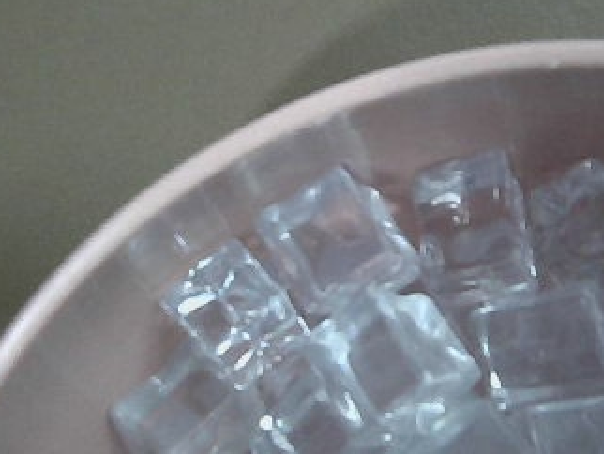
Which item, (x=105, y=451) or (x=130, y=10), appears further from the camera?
(x=130, y=10)

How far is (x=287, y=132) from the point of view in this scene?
0.12 metres

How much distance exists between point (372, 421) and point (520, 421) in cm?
2.8

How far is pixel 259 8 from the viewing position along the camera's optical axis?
210 mm

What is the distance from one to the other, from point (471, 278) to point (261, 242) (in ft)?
0.14

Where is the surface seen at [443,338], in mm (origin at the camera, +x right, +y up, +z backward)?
(28, -22, -168)

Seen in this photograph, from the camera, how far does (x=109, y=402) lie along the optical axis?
17.1 cm

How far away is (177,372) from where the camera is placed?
17.2 centimetres

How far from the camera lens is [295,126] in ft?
0.38

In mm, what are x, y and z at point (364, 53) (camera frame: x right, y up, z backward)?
(15, 42, -210)

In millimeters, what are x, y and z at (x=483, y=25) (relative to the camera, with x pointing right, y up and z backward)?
(44, 49, -209)

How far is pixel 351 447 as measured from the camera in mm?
164

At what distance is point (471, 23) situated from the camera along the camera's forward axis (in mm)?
209

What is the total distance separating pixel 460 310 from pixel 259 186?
0.05 m

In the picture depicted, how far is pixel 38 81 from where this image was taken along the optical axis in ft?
0.70

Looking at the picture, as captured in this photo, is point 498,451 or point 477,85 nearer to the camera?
point 477,85

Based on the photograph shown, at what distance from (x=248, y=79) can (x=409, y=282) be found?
72 millimetres

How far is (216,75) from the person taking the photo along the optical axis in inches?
8.35

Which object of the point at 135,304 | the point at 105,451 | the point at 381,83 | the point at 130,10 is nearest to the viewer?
the point at 381,83

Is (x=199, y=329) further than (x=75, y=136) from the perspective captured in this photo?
No

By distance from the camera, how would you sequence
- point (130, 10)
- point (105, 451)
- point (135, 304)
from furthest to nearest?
point (130, 10), point (105, 451), point (135, 304)

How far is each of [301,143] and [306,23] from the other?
9.1 centimetres
